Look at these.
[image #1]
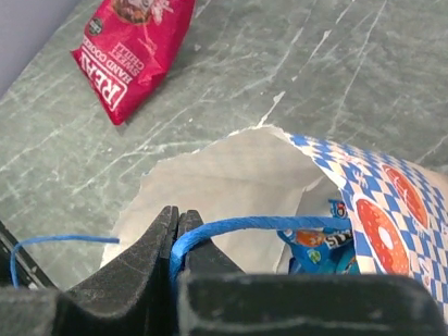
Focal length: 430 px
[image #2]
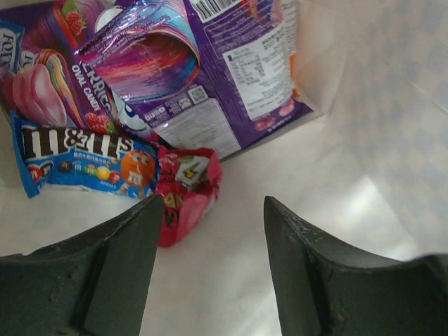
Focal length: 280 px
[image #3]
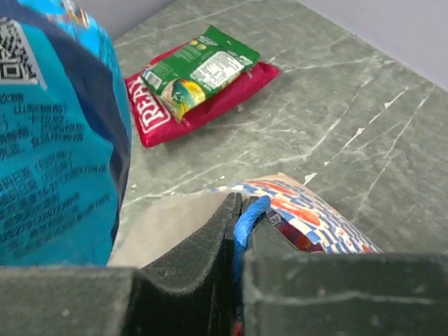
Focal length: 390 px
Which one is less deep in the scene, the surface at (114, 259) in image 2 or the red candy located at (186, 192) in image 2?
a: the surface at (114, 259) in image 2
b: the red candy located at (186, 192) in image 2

a

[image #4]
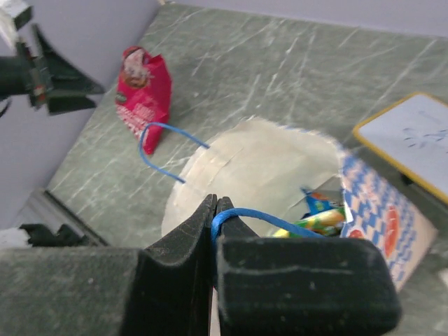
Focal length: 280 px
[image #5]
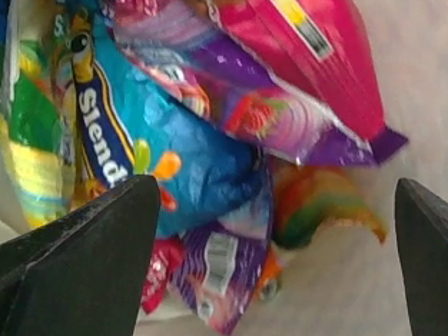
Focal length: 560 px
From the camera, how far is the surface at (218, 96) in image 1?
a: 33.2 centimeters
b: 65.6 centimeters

b

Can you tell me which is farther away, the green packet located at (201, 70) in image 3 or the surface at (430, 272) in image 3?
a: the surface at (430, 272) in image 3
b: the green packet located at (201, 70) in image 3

b

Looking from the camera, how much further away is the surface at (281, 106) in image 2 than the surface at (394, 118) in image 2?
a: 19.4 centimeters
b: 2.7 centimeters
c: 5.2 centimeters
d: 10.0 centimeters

c

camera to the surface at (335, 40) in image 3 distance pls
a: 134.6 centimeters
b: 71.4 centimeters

b

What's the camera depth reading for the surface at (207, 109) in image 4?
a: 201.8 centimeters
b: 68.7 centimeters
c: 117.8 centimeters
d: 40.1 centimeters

b

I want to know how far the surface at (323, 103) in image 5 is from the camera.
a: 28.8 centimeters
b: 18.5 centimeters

b

